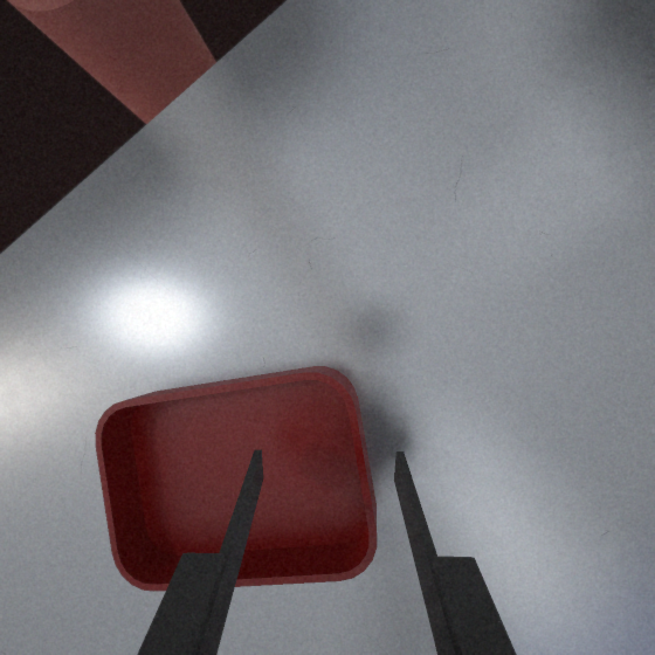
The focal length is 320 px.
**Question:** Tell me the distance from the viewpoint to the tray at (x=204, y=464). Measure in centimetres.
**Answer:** 18.5 centimetres.

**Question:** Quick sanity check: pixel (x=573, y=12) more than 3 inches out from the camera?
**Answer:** Yes.

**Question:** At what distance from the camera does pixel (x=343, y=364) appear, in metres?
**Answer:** 0.176 metres.

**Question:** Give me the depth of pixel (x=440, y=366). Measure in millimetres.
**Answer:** 168 millimetres.

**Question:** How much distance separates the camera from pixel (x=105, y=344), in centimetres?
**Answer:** 19.8 centimetres.

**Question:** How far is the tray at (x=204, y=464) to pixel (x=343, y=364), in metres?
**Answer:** 0.101 metres.

